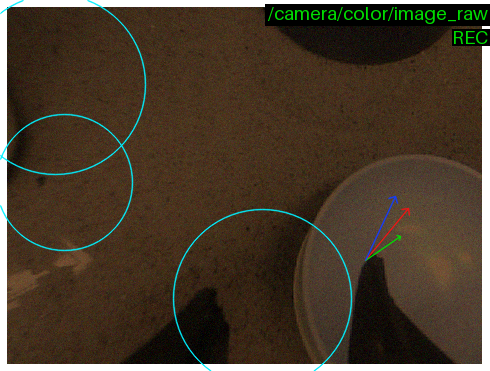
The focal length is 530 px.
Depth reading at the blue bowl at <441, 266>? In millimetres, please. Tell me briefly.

Depth: 319 millimetres.

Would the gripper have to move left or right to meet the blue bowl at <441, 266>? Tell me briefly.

Looks like right.

